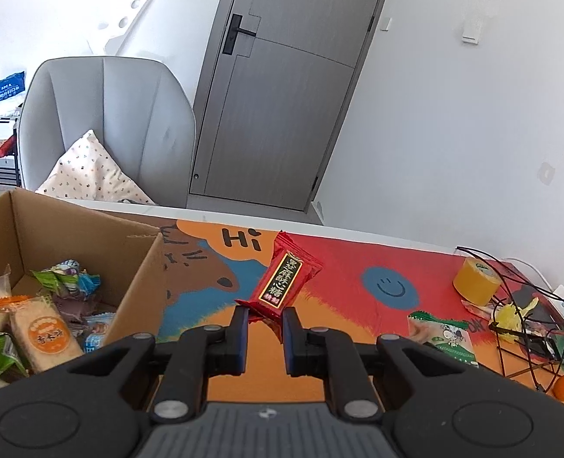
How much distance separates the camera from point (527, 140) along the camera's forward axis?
2.290 feet

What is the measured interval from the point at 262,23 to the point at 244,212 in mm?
1081

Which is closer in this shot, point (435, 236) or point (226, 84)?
point (435, 236)

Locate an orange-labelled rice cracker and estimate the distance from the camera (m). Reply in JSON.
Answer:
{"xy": [46, 333], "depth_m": 0.158}

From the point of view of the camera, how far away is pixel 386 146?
139.2 cm

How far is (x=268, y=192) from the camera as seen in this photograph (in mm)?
1995

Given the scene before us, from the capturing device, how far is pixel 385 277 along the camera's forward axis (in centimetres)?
44.0

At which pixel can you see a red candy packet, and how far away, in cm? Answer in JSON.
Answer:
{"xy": [281, 279], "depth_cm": 16.3}

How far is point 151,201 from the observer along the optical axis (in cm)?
77.8

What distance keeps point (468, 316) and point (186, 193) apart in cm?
71.1

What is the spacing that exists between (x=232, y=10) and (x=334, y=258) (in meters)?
1.492

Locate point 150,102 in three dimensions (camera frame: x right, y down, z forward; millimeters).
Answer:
(-325, -320, 721)

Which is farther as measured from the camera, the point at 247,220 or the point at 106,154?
the point at 106,154

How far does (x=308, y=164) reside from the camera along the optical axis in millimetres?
1946

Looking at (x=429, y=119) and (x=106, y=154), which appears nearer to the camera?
(x=106, y=154)

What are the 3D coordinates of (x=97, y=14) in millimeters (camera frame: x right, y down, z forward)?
(-914, -1103, 1170)

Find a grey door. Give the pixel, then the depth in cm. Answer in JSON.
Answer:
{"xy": [283, 77], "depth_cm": 161.5}

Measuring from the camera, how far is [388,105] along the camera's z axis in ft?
4.582

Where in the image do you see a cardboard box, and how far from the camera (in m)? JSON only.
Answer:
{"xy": [53, 229], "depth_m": 0.212}

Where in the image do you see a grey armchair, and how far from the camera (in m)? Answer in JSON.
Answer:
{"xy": [109, 121], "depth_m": 0.681}

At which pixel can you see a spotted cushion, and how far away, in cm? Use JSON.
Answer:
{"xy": [92, 173], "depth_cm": 63.2}

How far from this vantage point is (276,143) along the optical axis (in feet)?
5.990

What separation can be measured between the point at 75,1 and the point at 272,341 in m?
1.828
